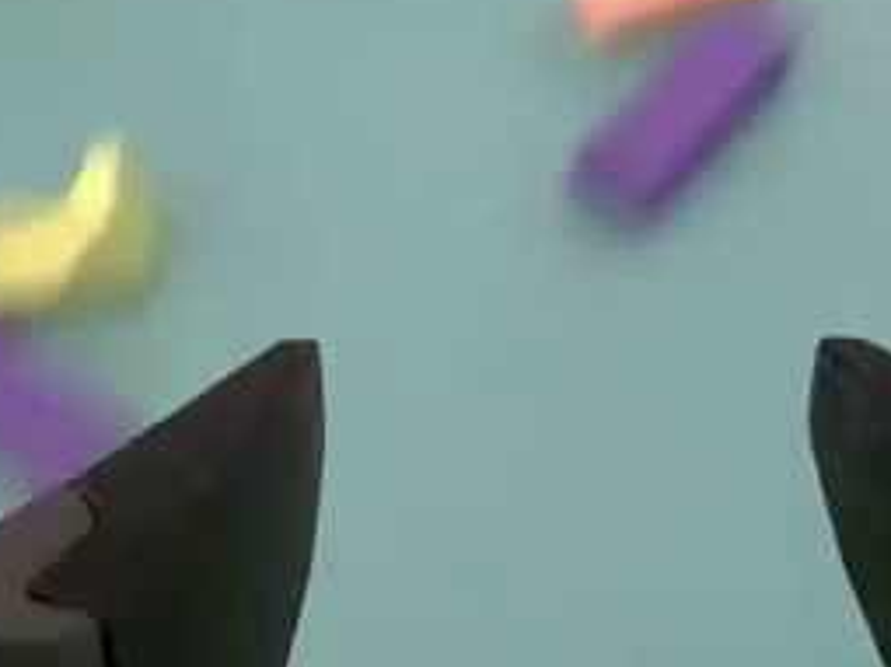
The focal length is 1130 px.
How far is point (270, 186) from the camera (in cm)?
33.3
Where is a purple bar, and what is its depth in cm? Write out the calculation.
Pixel: (697, 103)
Endpoints: (651, 78), (720, 142)
Apparent span = √((720 − 651)² + (142 − 78)²) = 94 px
Actual span ≈ 2.7 cm
Depth = focal length × actual span / apparent span = 1130 × 2.7 / 94 = 32.5 cm
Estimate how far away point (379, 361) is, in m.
0.291
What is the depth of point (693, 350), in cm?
28.0
